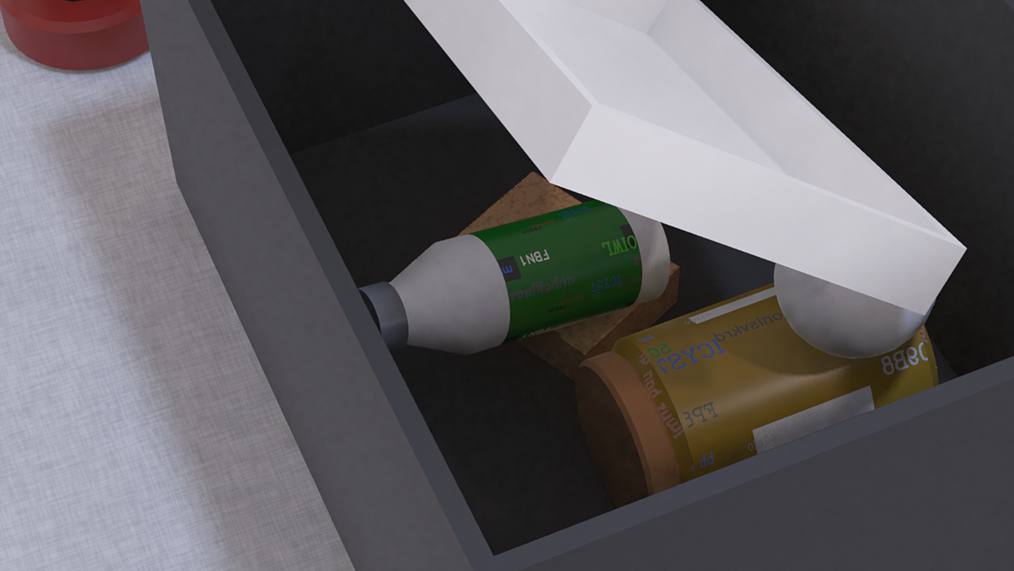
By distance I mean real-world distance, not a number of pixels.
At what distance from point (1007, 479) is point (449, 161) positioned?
0.392 metres

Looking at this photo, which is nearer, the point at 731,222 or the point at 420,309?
the point at 731,222

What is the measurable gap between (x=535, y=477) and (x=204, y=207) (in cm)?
20.3

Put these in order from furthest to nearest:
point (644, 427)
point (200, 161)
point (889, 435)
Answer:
point (200, 161) → point (644, 427) → point (889, 435)

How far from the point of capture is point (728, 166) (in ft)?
2.465

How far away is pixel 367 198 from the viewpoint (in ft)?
3.556

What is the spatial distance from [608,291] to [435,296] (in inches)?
3.27

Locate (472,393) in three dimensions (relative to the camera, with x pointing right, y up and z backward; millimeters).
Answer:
(-16, -50, -1008)

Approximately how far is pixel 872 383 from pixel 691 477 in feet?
0.289

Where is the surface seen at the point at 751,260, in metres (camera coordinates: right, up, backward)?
(0.118, 0.012, -1.055)

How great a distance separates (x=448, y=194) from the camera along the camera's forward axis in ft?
3.559

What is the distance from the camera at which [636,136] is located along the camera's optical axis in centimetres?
73.1

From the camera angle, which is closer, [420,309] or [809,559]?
[809,559]

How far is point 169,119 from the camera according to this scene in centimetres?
104.0

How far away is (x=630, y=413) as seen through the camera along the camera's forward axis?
2.958 feet

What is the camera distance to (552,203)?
1044 millimetres

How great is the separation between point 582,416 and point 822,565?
201mm

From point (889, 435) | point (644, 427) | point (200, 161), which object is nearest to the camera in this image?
point (889, 435)

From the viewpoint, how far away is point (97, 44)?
3.703ft

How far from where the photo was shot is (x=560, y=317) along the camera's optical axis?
3.132 ft

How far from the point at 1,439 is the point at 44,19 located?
240 millimetres

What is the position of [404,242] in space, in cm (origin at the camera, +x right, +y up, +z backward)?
(-5.0, 2.1, -106.6)
